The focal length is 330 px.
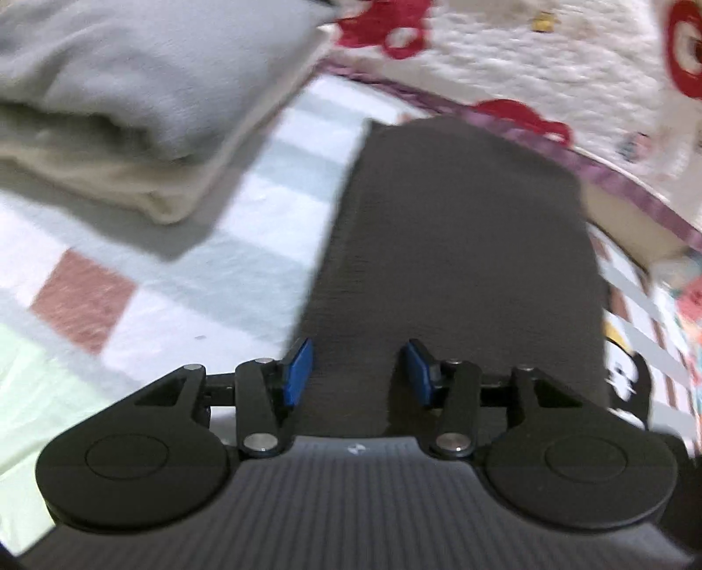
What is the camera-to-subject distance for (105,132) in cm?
14.3

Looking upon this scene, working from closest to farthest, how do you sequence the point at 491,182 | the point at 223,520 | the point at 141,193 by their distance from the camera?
the point at 223,520, the point at 141,193, the point at 491,182

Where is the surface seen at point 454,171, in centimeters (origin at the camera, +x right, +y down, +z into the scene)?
(7.0, -7.5, 21.7)

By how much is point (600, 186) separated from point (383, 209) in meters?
0.531

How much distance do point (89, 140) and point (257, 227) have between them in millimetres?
138

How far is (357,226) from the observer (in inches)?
6.92

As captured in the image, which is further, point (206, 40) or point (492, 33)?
point (492, 33)

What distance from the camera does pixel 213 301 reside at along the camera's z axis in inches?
7.37

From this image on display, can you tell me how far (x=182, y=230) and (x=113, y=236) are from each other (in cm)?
5.1

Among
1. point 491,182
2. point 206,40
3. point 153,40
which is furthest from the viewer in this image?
point 491,182

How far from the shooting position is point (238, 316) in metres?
0.188

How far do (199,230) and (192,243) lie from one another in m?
0.012

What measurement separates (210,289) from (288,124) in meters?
0.204

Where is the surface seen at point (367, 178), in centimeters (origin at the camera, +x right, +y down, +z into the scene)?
(0.8, -6.1, 19.7)

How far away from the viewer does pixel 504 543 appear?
0.114 feet

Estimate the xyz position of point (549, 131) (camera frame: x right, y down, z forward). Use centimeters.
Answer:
(31.8, -23.8, 43.1)

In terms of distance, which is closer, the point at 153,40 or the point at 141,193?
the point at 153,40

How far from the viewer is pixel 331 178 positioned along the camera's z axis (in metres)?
0.288

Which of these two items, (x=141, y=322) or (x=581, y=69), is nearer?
(x=141, y=322)

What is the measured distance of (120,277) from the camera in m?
0.168

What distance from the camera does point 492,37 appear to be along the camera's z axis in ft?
1.160

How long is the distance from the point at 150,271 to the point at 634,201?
727mm

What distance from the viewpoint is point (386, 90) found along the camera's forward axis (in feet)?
1.475
